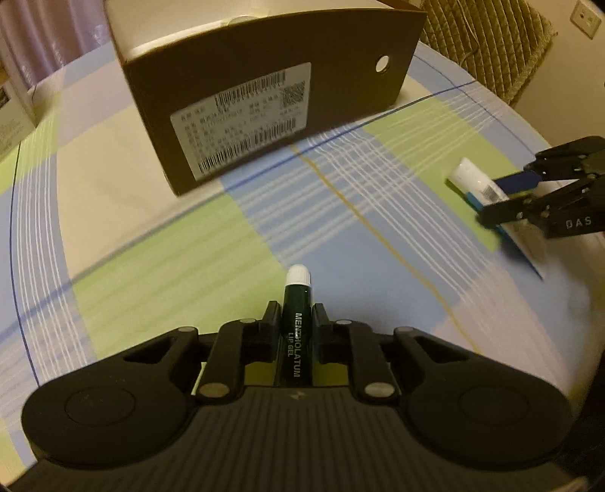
Not the pixel distance, the real one: how far is point (170, 60) from point (346, 56)? Measure in cm. Digits only.
12.5
What's the depth of point (346, 56) in this frame? Measure in cm. Digits only.
17.2
Please determine how far apart point (332, 270) and point (237, 201) are. Measure in cm. Digits only.
8.5
Is point (170, 60) or point (203, 7) the nearer one?
point (170, 60)
